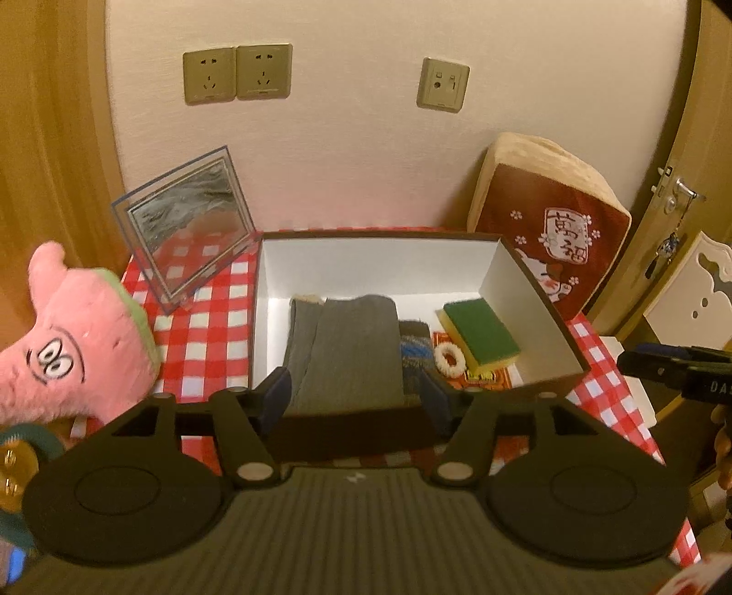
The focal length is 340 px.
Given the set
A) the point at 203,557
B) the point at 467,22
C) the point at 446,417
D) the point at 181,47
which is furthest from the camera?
the point at 467,22

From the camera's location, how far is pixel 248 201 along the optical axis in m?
0.581

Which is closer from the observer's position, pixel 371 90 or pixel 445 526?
pixel 445 526

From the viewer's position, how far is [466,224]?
25.08 inches

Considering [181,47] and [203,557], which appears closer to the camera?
[203,557]

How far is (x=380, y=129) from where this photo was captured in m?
0.537

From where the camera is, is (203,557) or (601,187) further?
(601,187)

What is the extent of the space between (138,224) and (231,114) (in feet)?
0.769

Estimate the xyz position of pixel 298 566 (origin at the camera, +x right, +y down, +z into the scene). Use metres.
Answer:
(-0.008, 0.040, 0.037)

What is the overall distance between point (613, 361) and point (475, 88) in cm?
53.3

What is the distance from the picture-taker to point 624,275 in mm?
792

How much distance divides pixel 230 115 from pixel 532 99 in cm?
55.7

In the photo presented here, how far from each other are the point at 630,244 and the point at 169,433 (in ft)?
3.650

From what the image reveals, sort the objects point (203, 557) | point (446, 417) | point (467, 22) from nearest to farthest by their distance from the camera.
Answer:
point (203, 557)
point (446, 417)
point (467, 22)

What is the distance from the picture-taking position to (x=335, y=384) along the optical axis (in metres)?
0.373

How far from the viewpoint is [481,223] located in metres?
0.472

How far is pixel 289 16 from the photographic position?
1.248 feet

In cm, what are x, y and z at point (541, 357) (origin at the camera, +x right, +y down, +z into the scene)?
(23.7, 8.5, 38.1)

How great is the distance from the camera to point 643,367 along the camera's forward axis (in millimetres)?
171

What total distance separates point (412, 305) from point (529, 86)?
0.480 meters

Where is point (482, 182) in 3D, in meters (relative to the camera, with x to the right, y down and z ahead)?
(0.211, -0.178, 0.519)

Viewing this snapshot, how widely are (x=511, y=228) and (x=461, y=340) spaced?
0.181 metres

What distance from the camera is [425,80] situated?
48.0 centimetres
